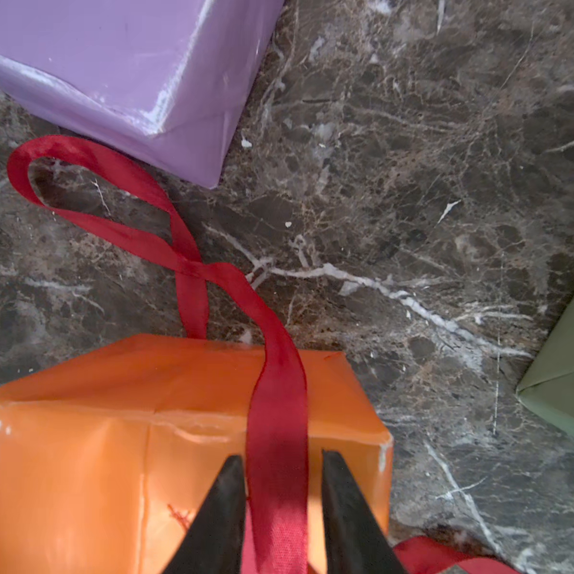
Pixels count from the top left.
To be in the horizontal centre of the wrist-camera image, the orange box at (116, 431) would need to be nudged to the right.
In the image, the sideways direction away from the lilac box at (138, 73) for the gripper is right.
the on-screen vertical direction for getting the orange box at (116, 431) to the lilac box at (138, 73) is up
